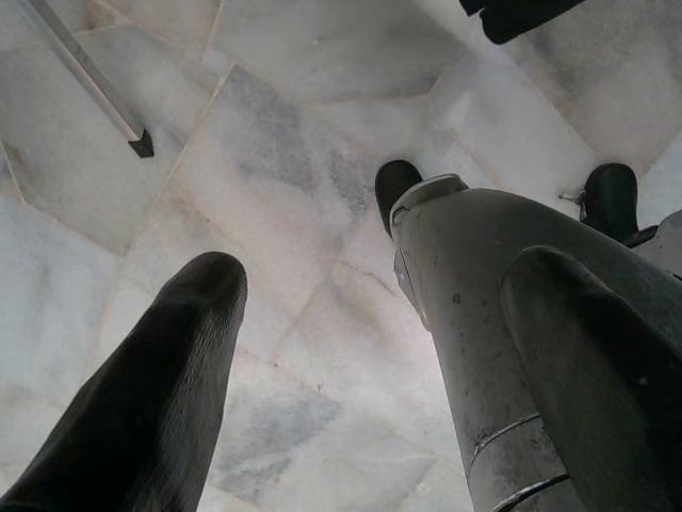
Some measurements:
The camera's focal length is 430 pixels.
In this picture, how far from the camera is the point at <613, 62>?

540 mm.

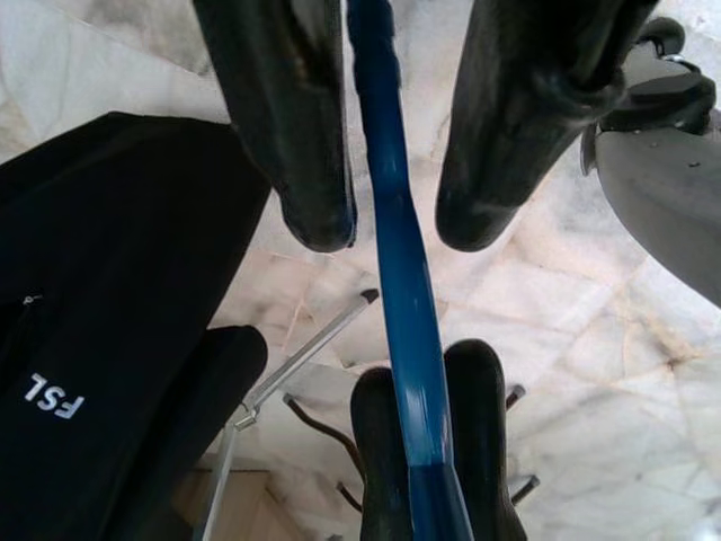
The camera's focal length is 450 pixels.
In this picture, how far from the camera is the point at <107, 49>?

773 mm.

